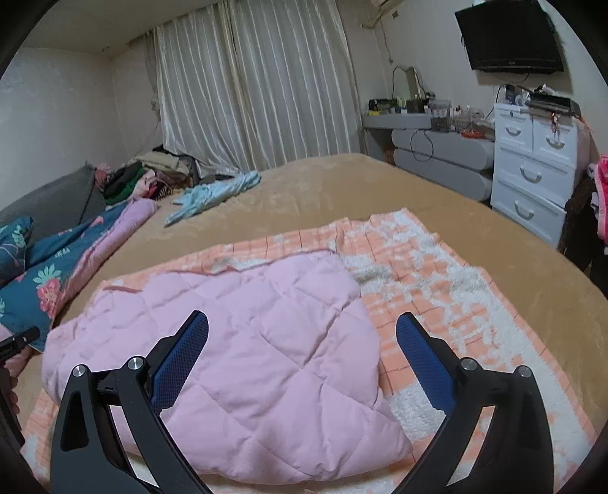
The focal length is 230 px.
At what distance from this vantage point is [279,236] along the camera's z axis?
53.8cm

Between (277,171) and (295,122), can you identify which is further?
(295,122)

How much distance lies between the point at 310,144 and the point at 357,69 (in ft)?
3.710

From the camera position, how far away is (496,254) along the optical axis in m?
0.331

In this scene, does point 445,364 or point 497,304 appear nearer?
point 445,364

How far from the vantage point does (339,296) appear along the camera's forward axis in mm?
242

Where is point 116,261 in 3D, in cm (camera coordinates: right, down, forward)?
(-76.0, 4.8, 72.7)

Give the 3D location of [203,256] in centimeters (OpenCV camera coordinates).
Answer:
(-24.9, 1.7, 55.1)

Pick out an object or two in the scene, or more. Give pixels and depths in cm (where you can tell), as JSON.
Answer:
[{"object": "wall television", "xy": [509, 34]}, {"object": "grey dresser", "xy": [440, 151], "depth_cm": 128.2}]

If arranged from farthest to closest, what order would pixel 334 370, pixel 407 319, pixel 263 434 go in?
pixel 334 370 > pixel 263 434 > pixel 407 319

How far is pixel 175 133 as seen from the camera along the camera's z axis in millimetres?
2053

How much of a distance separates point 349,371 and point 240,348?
0.100m

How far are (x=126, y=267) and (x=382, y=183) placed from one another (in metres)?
0.967

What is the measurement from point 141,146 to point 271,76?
171.2 cm

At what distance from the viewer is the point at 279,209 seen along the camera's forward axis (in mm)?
750

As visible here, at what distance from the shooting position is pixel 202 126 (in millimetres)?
2114

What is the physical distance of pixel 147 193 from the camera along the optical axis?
1556mm

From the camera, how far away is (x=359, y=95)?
7.340ft
